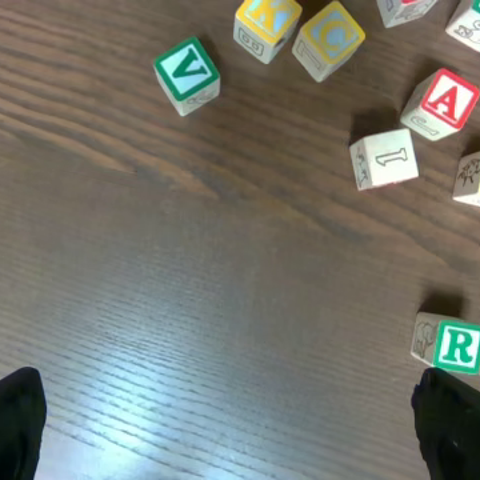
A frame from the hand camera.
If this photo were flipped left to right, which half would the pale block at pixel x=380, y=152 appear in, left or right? left
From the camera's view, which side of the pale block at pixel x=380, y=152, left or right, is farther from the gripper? right
